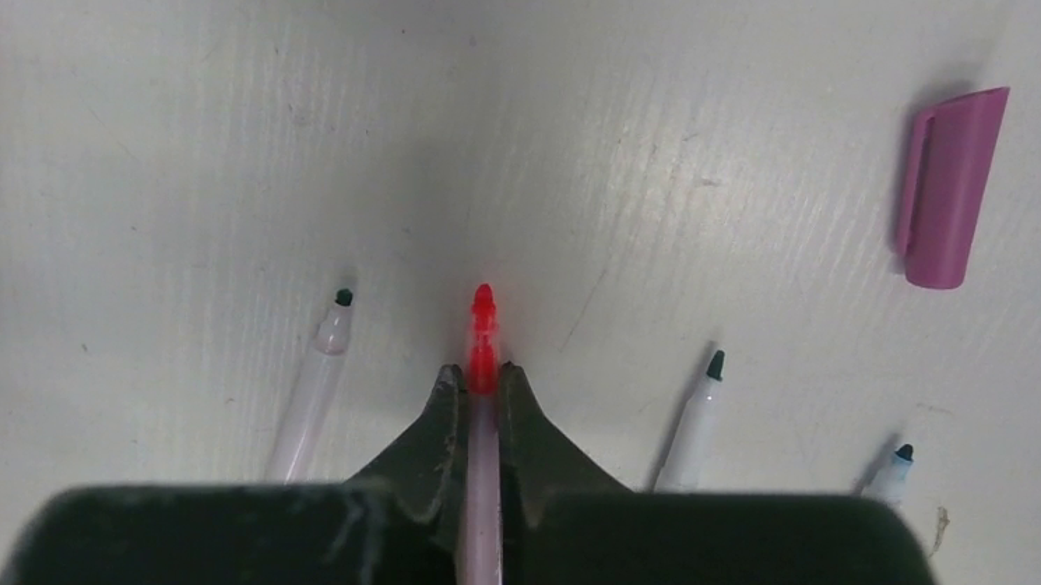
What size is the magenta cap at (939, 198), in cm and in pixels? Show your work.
True size ≈ 4.0 cm
Edges: (919, 284), (964, 96)
Size in pixels = √((964 − 919)² + (284 − 96)²) = 193 px
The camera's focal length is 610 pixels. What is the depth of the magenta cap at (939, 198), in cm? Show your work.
Depth = focal length × true size / size in pixels = 610 × 4.0 / 193 = 12.6 cm
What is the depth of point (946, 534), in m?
0.167
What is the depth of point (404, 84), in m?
0.129
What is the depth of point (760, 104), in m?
0.129
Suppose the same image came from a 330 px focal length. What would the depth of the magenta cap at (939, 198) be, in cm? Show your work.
Depth = focal length × true size / size in pixels = 330 × 4.0 / 193 = 6.8 cm
